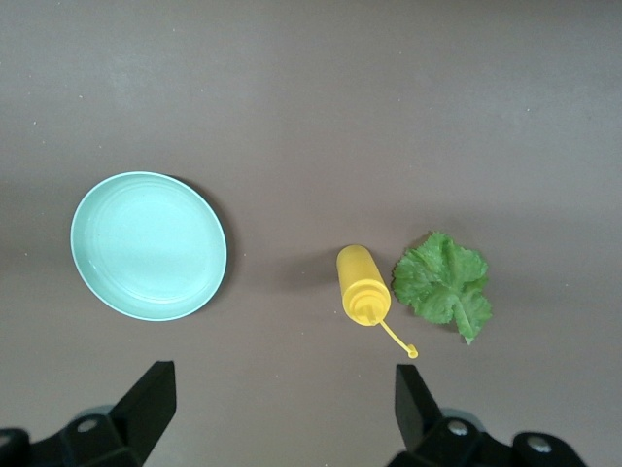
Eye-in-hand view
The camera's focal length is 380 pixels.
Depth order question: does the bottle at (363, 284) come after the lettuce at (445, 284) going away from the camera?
no
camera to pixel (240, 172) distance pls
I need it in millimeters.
about 474 mm
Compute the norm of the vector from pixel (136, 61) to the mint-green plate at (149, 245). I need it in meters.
about 0.225 m
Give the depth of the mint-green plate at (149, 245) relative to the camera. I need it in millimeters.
about 493 mm
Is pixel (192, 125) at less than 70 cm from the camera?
yes
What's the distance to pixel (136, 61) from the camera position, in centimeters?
about 44.1 cm
